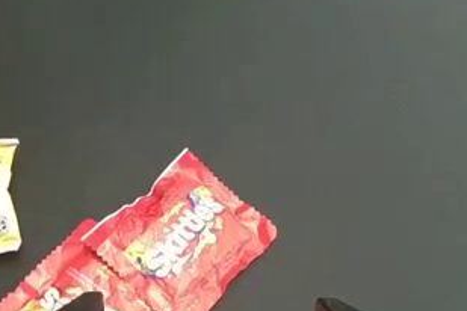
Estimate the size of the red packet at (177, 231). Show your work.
True size ≈ 6.6 cm
Endpoints: (142, 196), (228, 282)
Apparent size = √((228 − 142)² + (282 − 196)²) = 122 px
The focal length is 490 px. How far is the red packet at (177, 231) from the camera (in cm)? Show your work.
Distance = focal length × true size / apparent size = 490 × 6.6 / 122 = 26.5 cm
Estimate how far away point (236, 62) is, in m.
0.321
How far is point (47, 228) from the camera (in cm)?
25.7
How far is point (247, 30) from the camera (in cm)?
33.5
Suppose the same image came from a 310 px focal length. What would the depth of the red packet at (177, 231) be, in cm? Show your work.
Distance = focal length × true size / apparent size = 310 × 6.6 / 122 = 16.8 cm
